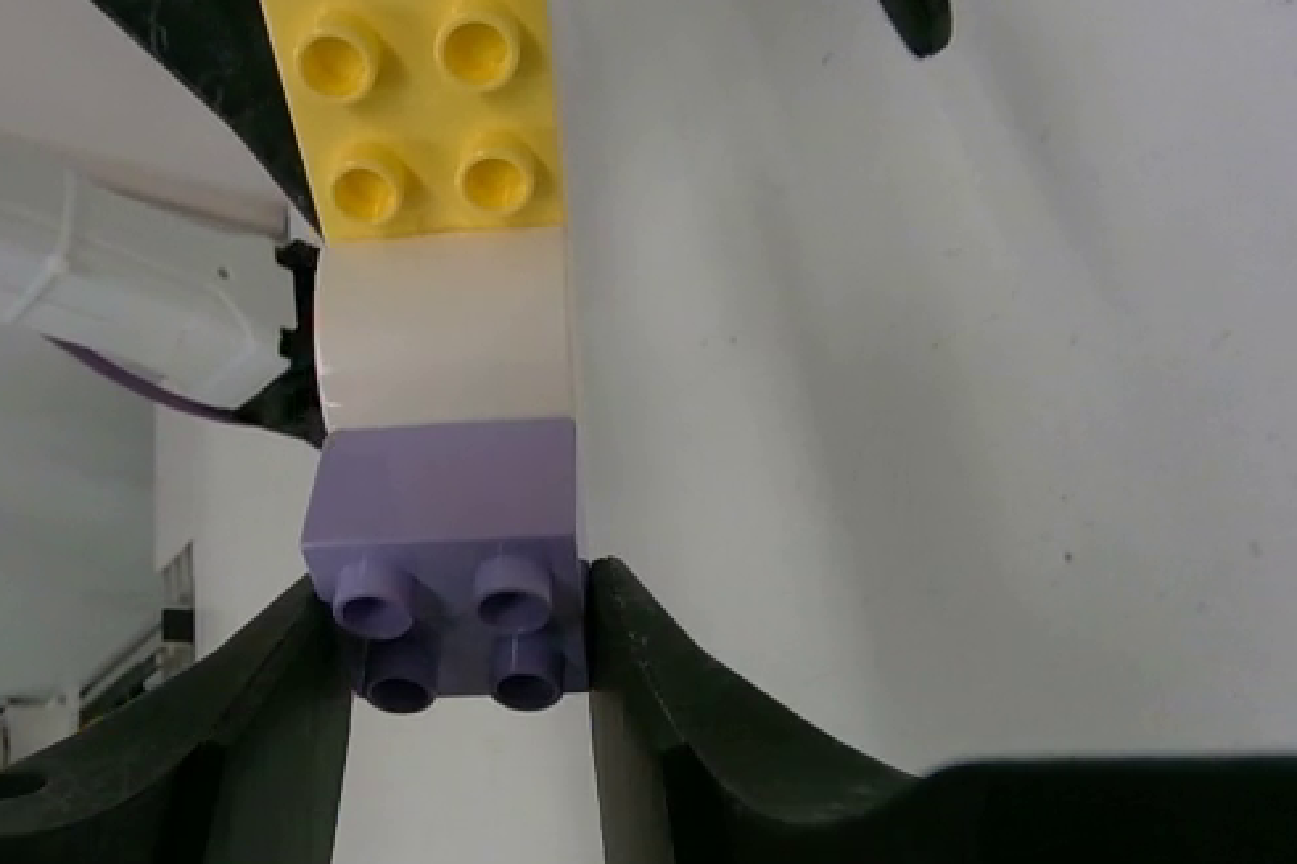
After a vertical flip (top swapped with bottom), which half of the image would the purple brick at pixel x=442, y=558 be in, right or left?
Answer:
left
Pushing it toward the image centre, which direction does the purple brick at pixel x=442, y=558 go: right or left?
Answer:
right
